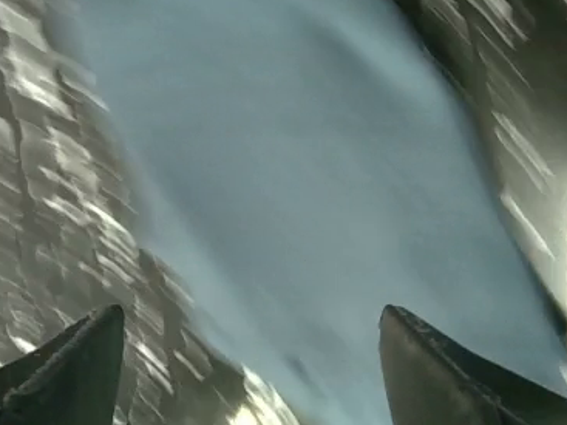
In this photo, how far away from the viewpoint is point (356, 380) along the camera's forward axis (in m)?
0.352

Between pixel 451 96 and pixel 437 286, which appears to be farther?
pixel 437 286

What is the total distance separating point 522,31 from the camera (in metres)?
0.252

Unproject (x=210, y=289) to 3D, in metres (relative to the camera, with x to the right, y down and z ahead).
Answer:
(-0.045, 0.048, 0.372)

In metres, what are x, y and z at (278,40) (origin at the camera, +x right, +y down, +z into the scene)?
(-0.003, -0.082, 0.296)

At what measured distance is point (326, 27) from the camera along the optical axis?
28.4cm

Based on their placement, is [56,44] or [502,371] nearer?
[502,371]

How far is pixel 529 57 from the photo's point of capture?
0.255 meters

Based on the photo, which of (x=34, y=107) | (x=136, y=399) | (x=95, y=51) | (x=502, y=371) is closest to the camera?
(x=502, y=371)

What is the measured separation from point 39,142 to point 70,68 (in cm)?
6.1

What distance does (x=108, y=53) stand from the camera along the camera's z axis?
0.338 metres

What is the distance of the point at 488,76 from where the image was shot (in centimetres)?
26.3

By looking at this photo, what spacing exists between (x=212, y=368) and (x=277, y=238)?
11.6 cm

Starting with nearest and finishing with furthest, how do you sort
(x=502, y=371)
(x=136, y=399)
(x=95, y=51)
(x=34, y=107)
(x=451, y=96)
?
(x=502, y=371) → (x=451, y=96) → (x=95, y=51) → (x=34, y=107) → (x=136, y=399)

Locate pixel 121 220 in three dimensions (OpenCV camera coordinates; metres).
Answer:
(-0.103, 0.005, 0.382)

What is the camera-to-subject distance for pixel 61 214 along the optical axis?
15.84 inches

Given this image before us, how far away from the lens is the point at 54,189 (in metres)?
0.396

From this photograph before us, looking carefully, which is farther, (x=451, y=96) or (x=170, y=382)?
(x=170, y=382)

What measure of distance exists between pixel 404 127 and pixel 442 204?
41 mm

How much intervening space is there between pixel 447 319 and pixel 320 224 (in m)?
0.082

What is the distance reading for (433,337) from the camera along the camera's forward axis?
121 millimetres

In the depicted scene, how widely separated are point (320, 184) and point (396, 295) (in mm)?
71

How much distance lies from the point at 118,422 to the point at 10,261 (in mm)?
151
